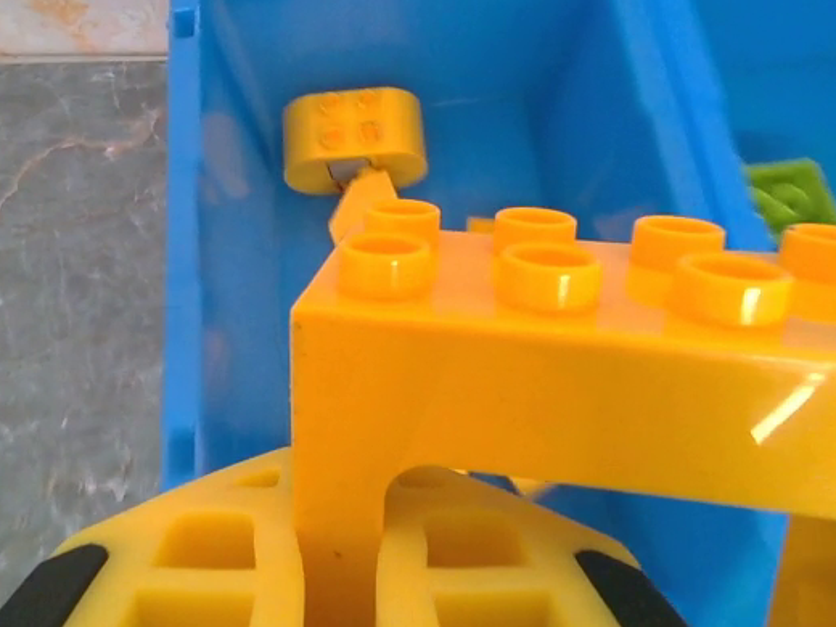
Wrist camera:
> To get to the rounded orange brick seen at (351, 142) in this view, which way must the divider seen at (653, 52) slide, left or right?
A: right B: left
B
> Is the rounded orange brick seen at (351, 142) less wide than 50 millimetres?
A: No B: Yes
B
